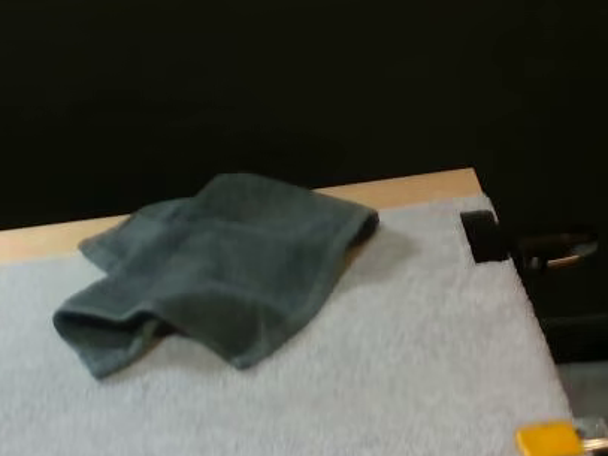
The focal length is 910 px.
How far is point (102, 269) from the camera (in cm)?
75.2
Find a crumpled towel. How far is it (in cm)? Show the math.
Pixel: (224, 265)
Edges: (66, 343), (374, 211)
Span in the image = √((374 − 66)² + (343 − 211)²) = 335 px
Real span ≈ 26.2 cm
Depth = focal length × real span ÷ span in the image = 910 × 26.2 ÷ 335 = 71.2 cm
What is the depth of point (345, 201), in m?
0.740
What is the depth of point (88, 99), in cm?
121.8
